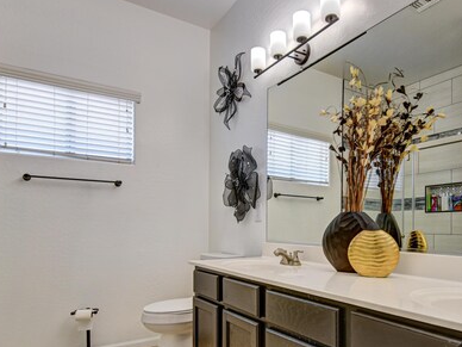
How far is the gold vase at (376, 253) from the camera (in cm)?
136.2
